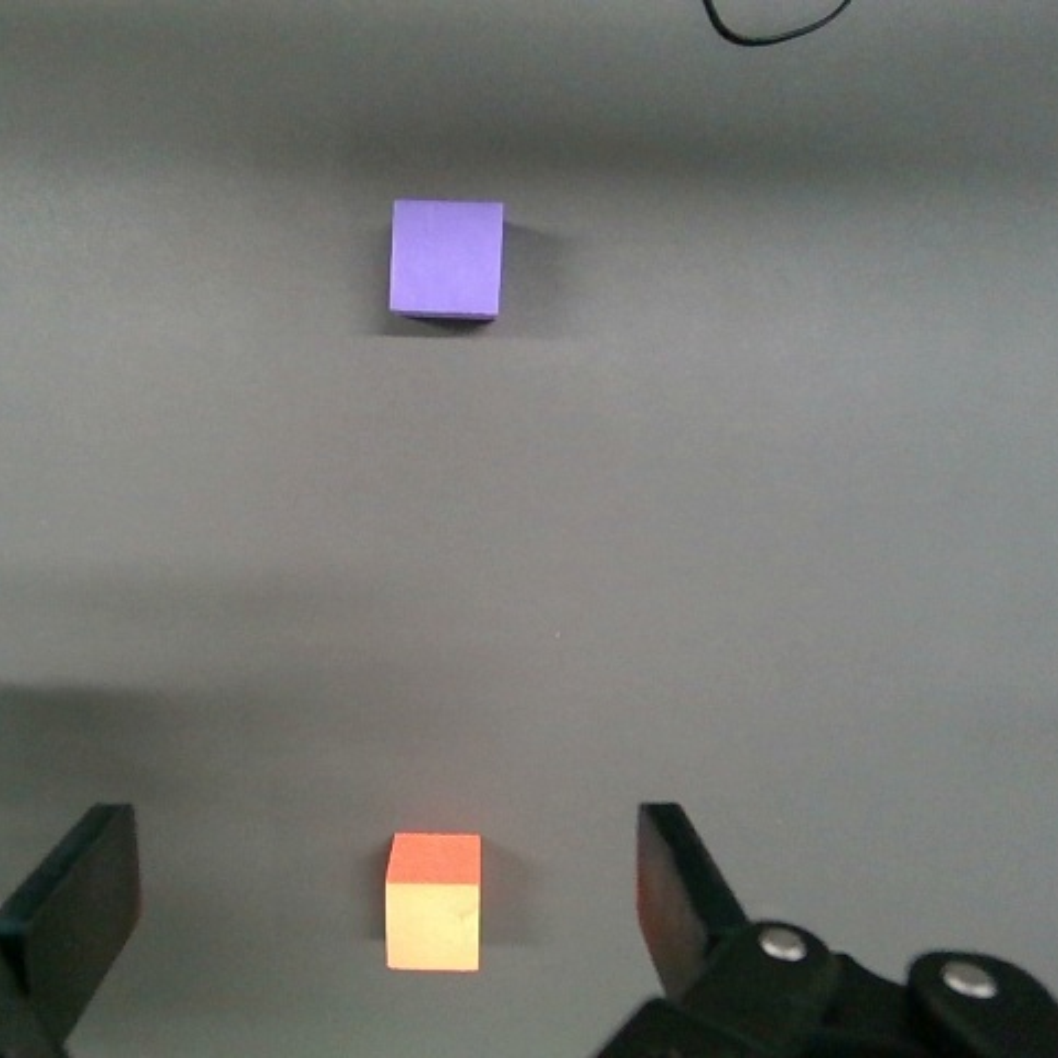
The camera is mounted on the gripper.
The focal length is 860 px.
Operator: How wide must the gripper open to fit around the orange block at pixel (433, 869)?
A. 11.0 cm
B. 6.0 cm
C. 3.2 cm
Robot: B
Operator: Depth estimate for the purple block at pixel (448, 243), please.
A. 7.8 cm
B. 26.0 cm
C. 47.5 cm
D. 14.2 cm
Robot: C
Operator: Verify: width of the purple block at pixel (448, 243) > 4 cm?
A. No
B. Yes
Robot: B
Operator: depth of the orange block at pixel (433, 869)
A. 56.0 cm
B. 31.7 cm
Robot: A
